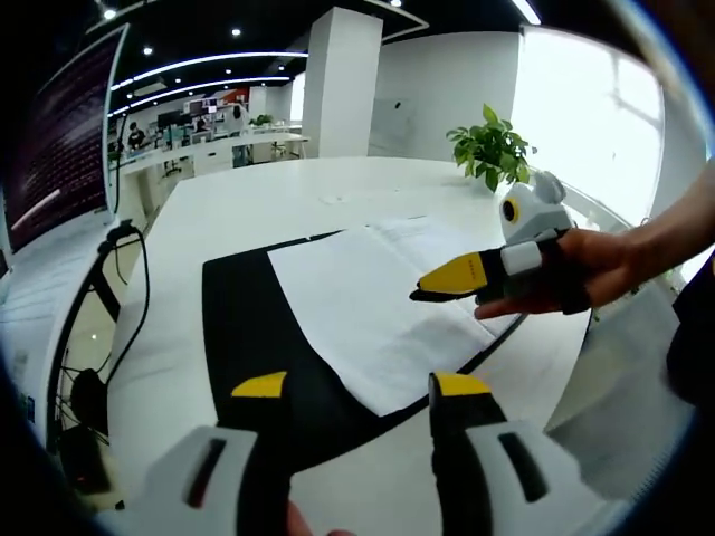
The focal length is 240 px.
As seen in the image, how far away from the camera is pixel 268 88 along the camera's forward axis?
516.7 centimetres

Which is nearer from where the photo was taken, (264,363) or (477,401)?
(477,401)

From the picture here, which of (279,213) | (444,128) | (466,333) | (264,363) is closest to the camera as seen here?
(264,363)

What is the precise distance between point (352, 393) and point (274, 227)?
1.125 ft

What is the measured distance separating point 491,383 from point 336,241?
12.20 inches

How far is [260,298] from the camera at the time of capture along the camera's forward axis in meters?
0.27

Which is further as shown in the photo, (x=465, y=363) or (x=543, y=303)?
(x=465, y=363)

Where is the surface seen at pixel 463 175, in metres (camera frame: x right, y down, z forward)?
(0.552, -0.493, 1.108)

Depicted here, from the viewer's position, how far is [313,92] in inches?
90.73

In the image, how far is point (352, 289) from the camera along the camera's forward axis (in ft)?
0.98

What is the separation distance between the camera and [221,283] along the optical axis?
286 millimetres

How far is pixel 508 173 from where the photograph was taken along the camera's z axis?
2.682 feet

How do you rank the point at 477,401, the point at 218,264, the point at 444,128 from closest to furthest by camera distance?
the point at 477,401 < the point at 218,264 < the point at 444,128

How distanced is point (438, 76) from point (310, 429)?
3.46m

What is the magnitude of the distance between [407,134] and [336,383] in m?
3.42

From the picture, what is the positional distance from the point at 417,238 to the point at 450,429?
380 mm

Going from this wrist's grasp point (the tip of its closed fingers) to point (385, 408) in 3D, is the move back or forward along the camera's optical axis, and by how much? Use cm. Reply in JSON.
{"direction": "forward", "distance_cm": 6.1}

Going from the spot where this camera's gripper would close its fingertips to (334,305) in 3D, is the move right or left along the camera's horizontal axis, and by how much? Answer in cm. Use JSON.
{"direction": "left", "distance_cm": 3.3}

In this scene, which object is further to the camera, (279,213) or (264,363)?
(279,213)

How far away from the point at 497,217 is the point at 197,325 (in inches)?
30.06

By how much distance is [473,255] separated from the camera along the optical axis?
16.2cm

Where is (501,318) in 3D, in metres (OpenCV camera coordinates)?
(0.185, 0.067, 0.264)

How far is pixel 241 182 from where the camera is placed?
2.219 feet

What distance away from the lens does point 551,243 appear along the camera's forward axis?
0.501 ft

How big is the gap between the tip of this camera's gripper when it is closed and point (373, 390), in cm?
9.1

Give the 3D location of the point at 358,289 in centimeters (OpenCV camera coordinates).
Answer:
(-0.2, 2.8, 30.0)

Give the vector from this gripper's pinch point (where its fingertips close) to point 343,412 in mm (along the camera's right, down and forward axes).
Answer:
(-17, 64, 57)
